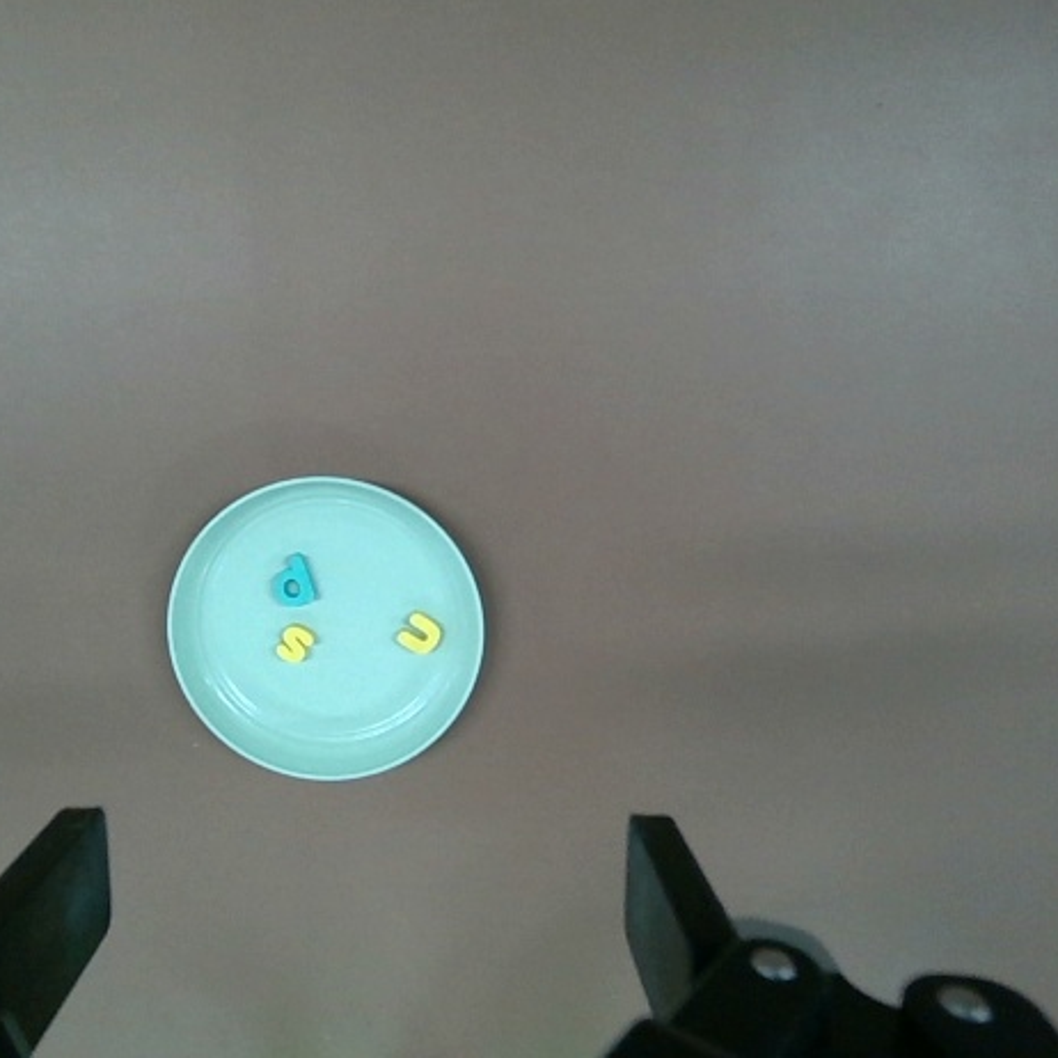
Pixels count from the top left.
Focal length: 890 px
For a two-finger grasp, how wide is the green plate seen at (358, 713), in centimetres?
20.0 cm

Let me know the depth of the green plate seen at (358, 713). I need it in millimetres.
586 mm

